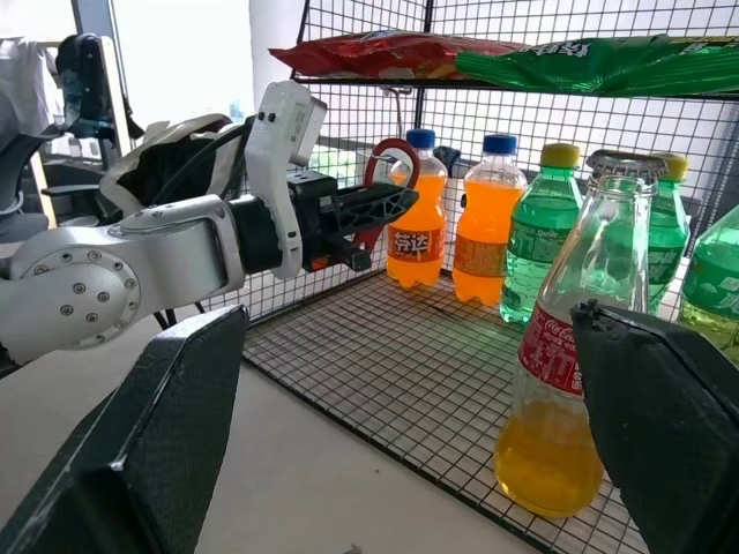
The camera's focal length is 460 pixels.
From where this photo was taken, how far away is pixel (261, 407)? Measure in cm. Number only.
30.6

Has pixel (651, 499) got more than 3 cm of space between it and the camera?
Yes.

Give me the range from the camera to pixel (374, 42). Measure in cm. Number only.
27.7

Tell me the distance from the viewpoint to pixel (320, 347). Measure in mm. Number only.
374

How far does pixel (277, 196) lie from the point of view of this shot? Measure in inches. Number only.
10.6

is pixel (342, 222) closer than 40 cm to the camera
Yes.

